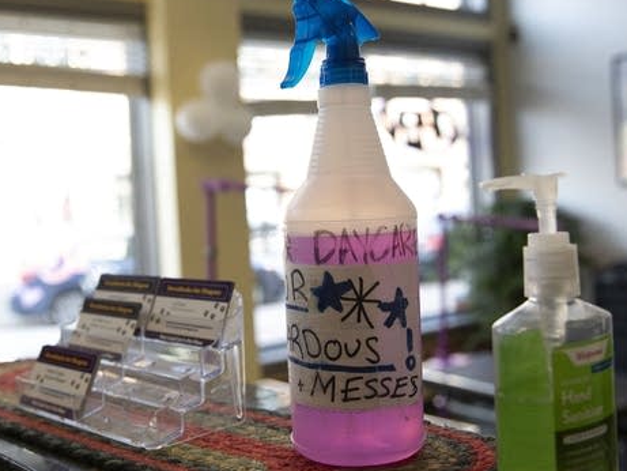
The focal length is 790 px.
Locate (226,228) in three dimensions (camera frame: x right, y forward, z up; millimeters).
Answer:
(-391, 3541, 34)

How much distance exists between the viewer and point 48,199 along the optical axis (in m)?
3.32

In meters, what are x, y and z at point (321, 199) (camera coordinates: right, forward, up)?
(0.01, 0.68, 0.03)

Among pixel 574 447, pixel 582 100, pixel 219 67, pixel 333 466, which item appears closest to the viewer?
pixel 574 447

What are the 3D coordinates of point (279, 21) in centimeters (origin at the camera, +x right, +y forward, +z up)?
(-17, 392, 106)

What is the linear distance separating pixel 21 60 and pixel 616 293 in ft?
9.85

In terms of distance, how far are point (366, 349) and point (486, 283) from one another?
3.91 meters

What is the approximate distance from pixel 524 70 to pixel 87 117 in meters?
2.75

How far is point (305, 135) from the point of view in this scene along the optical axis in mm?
4007

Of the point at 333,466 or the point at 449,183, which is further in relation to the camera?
the point at 449,183

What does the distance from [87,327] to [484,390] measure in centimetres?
192

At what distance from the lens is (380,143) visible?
70 centimetres

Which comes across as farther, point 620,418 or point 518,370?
point 620,418

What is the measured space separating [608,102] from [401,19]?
122 cm

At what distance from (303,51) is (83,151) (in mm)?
2902

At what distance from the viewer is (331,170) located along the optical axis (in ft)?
2.23

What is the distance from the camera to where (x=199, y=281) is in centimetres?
88

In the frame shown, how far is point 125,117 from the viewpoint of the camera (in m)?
3.54

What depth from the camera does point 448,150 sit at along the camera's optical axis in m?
4.73

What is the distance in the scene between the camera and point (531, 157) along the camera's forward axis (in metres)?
4.88

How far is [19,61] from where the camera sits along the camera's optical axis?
3.10 meters

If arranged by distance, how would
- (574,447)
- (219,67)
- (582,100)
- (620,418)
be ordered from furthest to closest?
(582,100), (219,67), (620,418), (574,447)

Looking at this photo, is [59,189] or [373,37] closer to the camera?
[373,37]
